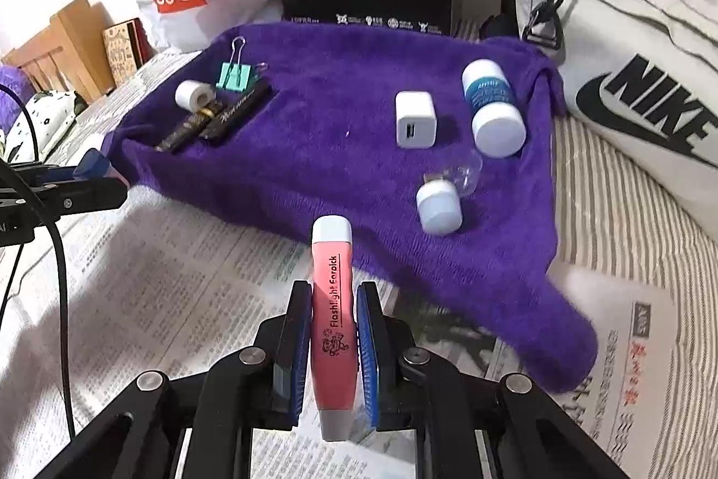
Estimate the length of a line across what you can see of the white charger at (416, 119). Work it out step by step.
True size ≈ 2.6 cm
Opposite edges: (396, 120), (436, 119)
Apparent size = √((436 − 396)² + (120 − 119)²) = 40 px
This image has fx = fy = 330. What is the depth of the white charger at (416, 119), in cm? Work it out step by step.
Distance from the camera = focal length × true size ÷ apparent size = 330 × 2.6 ÷ 40 = 21.4 cm
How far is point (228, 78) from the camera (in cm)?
30.4
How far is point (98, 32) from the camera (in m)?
0.620
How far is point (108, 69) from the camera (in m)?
0.695
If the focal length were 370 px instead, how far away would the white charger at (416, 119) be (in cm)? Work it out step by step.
Distance from the camera = focal length × true size ÷ apparent size = 370 × 2.6 ÷ 40 = 24.1 cm
